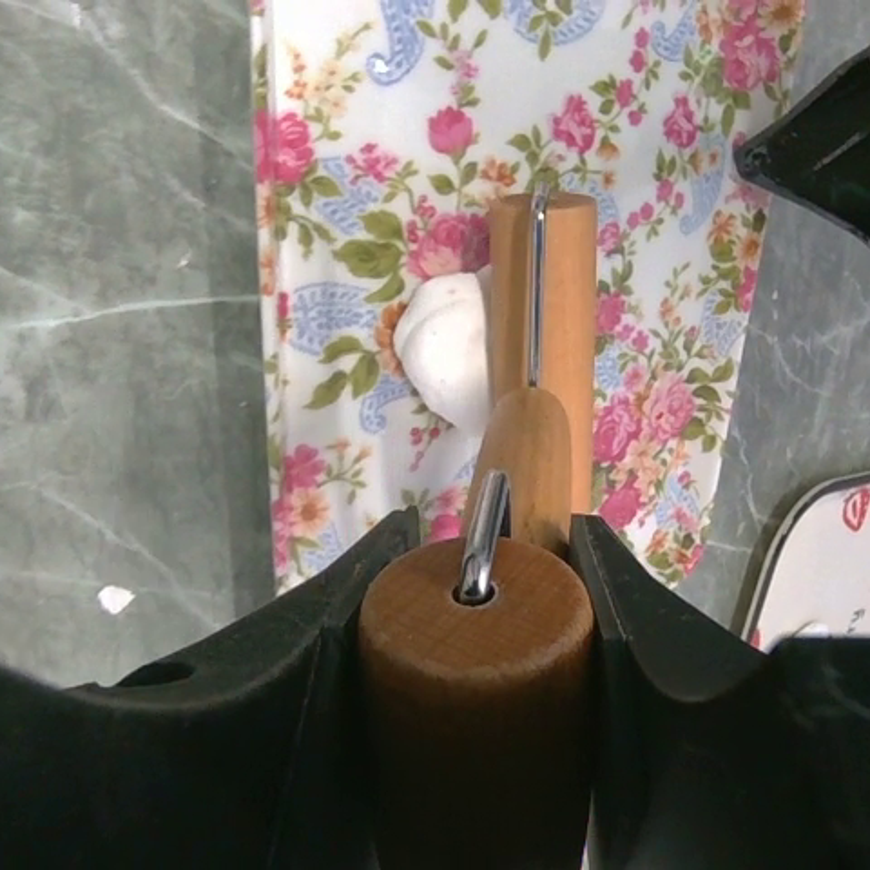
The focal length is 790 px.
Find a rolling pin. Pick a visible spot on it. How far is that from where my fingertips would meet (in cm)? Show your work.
Where the fingertips would meet: pixel (495, 530), depth ≈ 14.9 cm
Rolling pin: pixel (475, 624), depth ≈ 9.8 cm
Forward = object depth - fingertip depth = 9.8 - 14.9 = -5.1 cm
Right of the fingertips ≈ 0.0 cm
Down from the fingertips ≈ 0.5 cm
Distance = √(forward² + right² + down²) = √((-5.1)² + 0.0² + 0.5²) = 5.1 cm
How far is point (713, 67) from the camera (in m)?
0.30
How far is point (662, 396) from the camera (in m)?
0.35
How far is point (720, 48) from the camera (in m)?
0.30
